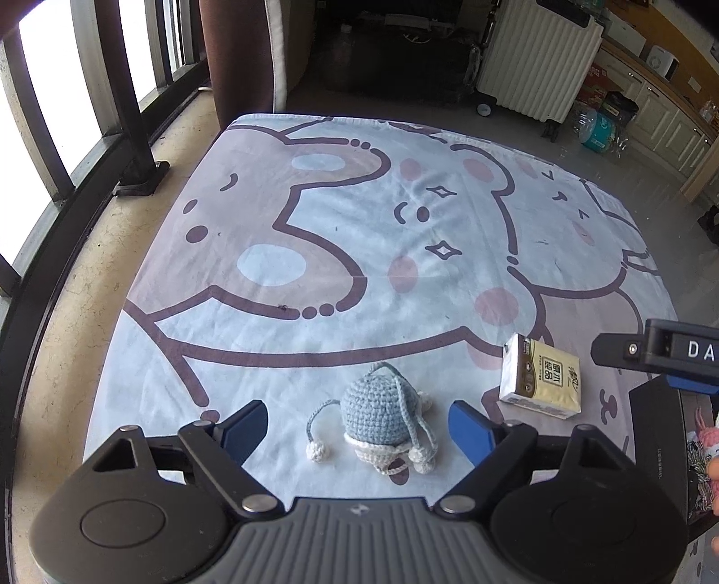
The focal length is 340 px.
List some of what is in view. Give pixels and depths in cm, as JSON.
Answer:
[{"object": "blue crocheted toy", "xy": [381, 415], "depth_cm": 19.1}, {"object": "brown curtain", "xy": [233, 54], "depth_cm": 33.9}, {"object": "cartoon bear mat", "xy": [341, 252], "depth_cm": 30.8}]

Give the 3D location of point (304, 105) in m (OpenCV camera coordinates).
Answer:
(-0.148, -0.616, 0.773)

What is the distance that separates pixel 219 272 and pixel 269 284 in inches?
2.04

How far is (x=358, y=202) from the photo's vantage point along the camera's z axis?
1.132 ft

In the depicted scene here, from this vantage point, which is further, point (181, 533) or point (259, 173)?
point (259, 173)

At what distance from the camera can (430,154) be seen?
0.408 m

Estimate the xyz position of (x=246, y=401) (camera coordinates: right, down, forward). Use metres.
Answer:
(-0.083, 0.055, 0.236)

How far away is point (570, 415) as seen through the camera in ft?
0.787

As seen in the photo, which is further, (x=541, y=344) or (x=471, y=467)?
(x=541, y=344)

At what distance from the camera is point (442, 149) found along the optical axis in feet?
1.363

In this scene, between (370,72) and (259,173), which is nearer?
(259,173)

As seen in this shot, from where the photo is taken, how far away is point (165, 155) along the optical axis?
46.6 cm

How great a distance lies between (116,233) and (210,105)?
0.408 metres

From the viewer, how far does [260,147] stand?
385mm

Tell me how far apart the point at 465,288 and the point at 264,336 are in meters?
0.187

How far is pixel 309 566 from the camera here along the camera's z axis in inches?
1.73

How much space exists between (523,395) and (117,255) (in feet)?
1.588

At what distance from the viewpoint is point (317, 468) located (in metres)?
0.218
